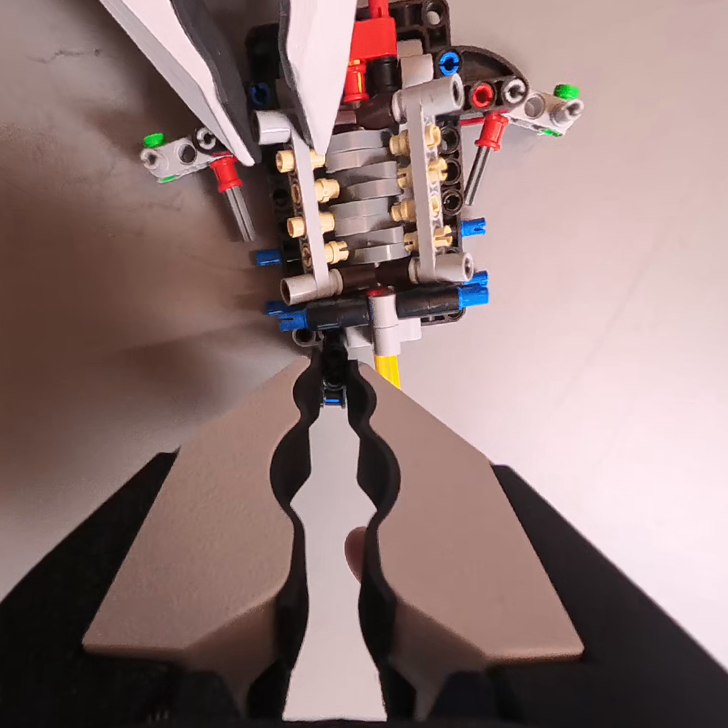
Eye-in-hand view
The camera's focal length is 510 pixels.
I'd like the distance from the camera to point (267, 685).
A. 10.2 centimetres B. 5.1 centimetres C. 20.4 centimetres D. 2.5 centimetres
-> C.
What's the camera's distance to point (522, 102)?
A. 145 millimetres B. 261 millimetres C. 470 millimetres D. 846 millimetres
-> A.
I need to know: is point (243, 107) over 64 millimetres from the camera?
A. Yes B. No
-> A.
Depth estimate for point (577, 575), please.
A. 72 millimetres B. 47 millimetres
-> A.
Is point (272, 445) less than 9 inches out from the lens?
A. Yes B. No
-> A.
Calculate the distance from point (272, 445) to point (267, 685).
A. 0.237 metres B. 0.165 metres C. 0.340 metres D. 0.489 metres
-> B.
